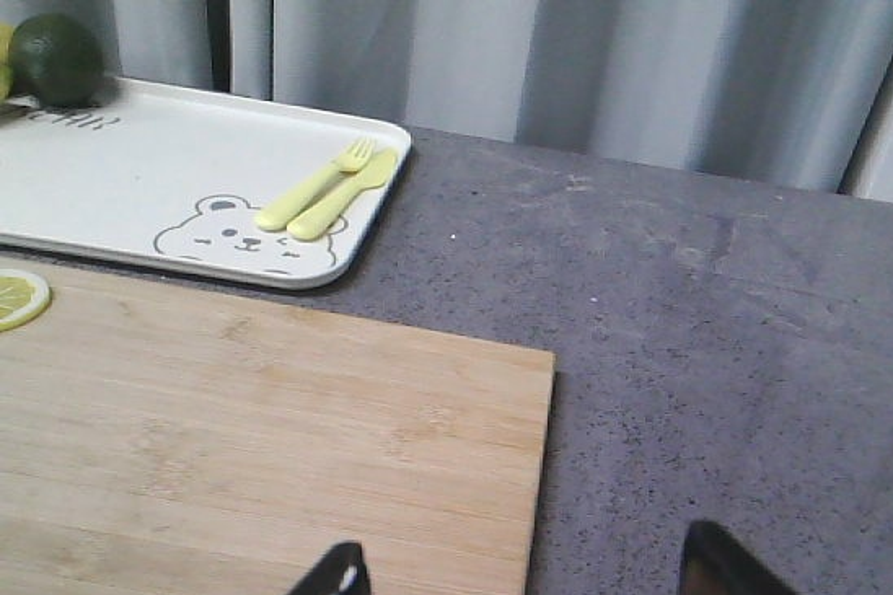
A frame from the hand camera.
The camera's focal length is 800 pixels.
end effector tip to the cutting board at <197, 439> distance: 295 mm.
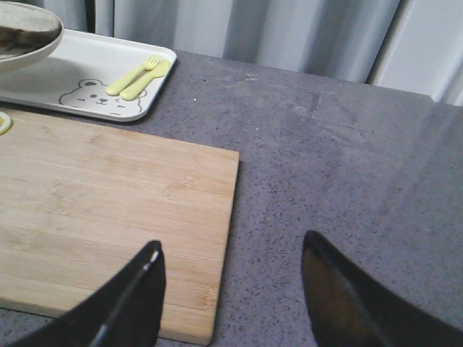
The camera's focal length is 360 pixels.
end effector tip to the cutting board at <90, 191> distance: 286 mm.
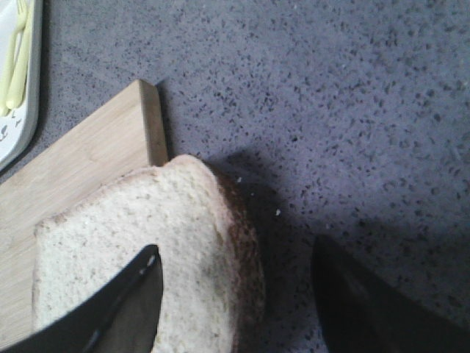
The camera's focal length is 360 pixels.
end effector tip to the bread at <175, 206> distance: 53 mm.
